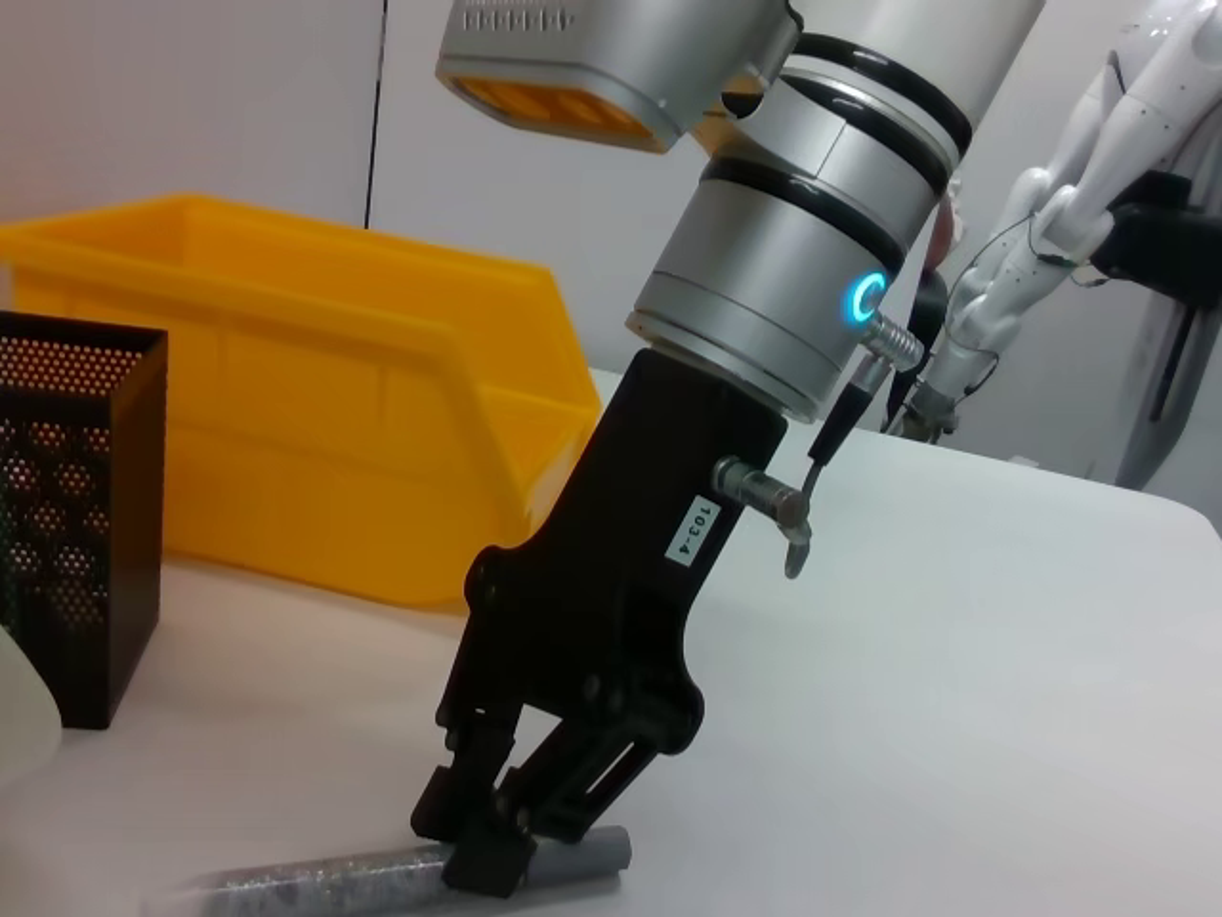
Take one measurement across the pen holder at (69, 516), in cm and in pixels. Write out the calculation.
Actual size ≈ 13.1 cm
Opposite edges: (84, 321), (84, 728)
Size in pixels = 728 - 321 = 407 px
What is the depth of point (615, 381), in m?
0.826
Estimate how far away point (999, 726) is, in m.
0.455
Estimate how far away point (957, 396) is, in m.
2.005
